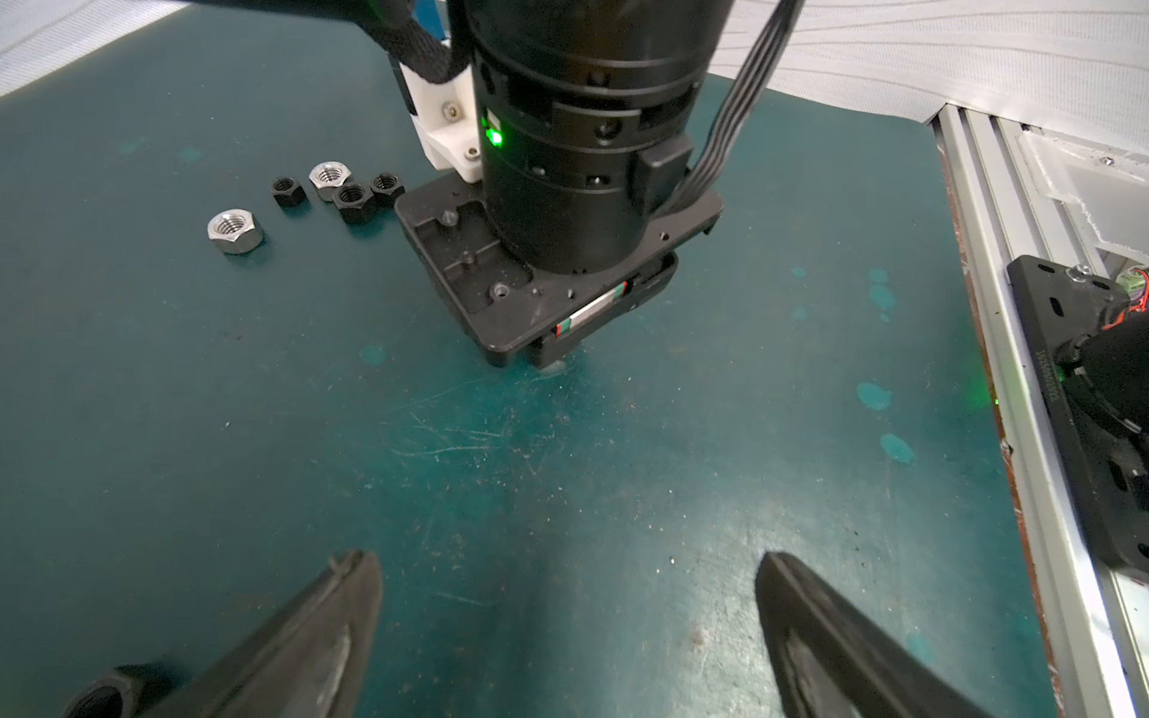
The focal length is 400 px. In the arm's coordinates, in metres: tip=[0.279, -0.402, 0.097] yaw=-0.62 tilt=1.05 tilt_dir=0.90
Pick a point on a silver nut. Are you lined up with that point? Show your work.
Silver nut: pixel (235, 232)
Going straight down, the gripper lands at: (551, 596)
Gap right in the picture ≈ -0.188 m
Gap up in the picture ≈ 0.172 m
Picture right, in the arm's axes = (cos(yaw), sin(yaw)) = (cos(-0.62), sin(-0.62)) = (0.814, -0.581)
Picture up, in the arm's axes = (-sin(yaw), cos(yaw)) = (0.581, 0.814)
Move = gap right * picture right + gap up * picture up = -0.188 * (0.814, -0.581) + 0.172 * (0.581, 0.814) = (-0.053, 0.249) m
New position = tip + move = (0.279, -0.402) + (-0.053, 0.249) = (0.226, -0.153) m
Distance to move = sqrt((-0.053)^2 + 0.249^2) = 0.255 m
Lined up (within 0.02 m)? 0.255 >= 0.02, so no
